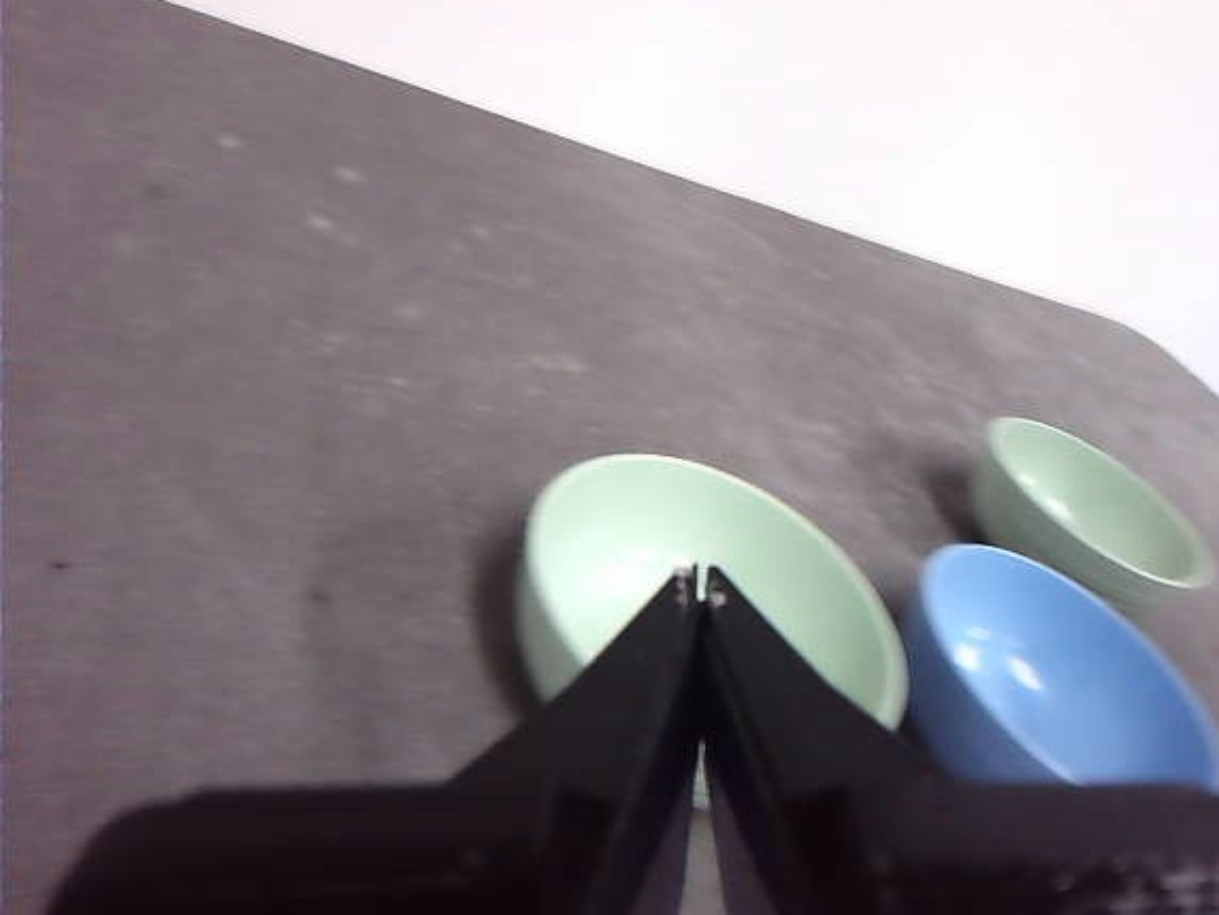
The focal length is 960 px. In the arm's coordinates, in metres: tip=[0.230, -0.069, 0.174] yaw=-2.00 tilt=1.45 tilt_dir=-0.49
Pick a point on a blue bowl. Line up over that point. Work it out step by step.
Blue bowl: pixel (1055, 670)
Where the gripper would land: below the picture
Error right in the picture ≈ 0.248 m
Error up in the picture ≈ 0.228 m
Picture right, in the arm's axes = (cos(yaw), sin(yaw)) = (cos(-2.00), sin(-2.00)) = (-0.416, -0.909)
Picture up, in the arm's axes = (-sin(yaw), cos(yaw)) = (0.909, -0.416)
Move = error right · picture right + error up · picture up = 0.248 · (-0.416, -0.909) + 0.228 · (0.909, -0.416) = (0.104, -0.320) m
Target = tip + move = (0.230, -0.069) + (0.104, -0.320) = (0.334, -0.389) m
Distance to move = √(0.104² + (-0.320)²) = 0.336 m
Lined up already (within 0.02 m)? 0.336 ≥ 0.02, so no
